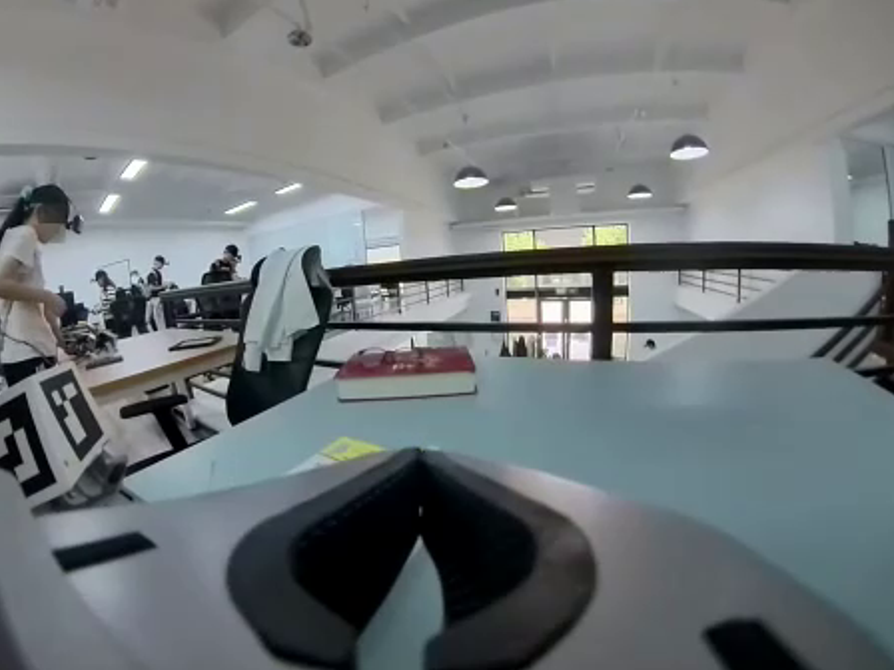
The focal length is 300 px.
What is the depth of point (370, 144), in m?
4.241
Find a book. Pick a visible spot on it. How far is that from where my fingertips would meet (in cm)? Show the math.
Where the fingertips would meet: at (412, 447), depth ≈ 10.7 cm
Book: at (378, 373), depth ≈ 56.8 cm
Ahead = object depth − fingertip depth = 56.8 − 10.7 = 46.1 cm
Right of the fingertips ≈ -9.4 cm
Down from the fingertips ≈ 7.9 cm
Total distance = √(ahead² + right² + down²) = √(46.1² + (-9.4)² + 7.9²) = 47.7 cm
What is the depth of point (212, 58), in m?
2.031
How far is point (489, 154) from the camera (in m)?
5.401
